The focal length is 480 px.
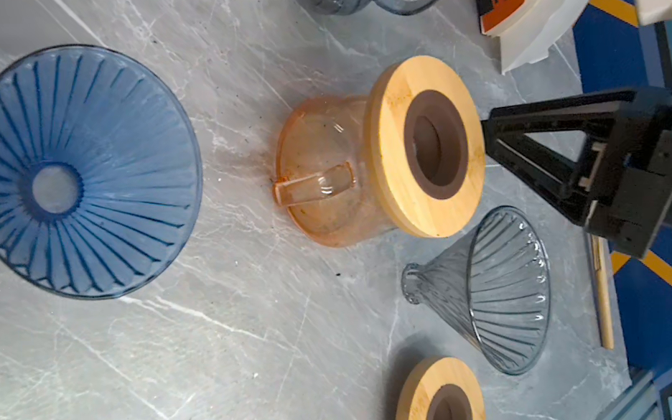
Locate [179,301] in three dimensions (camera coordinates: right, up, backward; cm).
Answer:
(-9.6, -5.2, -28.1)

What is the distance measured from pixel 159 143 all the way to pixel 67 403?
139 mm

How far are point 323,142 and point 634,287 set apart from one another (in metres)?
0.645

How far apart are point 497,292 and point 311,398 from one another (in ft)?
0.564

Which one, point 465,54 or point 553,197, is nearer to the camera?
point 553,197

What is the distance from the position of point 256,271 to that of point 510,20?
372mm

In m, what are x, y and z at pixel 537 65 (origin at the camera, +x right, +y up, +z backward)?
(0.228, 0.161, -0.628)

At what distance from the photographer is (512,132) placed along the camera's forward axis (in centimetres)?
33.1

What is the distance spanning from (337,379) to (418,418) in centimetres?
6.9

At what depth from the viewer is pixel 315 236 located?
343 millimetres

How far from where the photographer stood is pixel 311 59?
374 millimetres

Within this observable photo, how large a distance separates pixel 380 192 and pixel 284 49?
0.476 ft

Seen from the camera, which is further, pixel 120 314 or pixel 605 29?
pixel 605 29

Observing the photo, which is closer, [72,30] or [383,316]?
[72,30]

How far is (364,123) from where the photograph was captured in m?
0.274

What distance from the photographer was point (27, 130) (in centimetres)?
18.0

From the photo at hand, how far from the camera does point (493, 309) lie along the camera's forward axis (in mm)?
419

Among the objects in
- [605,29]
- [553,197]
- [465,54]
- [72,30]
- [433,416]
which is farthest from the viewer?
[605,29]

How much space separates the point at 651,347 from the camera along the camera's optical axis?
30.59 inches

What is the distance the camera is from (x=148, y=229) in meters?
0.207

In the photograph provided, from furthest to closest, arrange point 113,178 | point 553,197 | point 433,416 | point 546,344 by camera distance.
point 546,344, point 433,416, point 553,197, point 113,178

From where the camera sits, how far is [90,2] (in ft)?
0.830

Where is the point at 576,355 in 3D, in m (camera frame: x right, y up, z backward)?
(0.265, -0.155, -0.633)
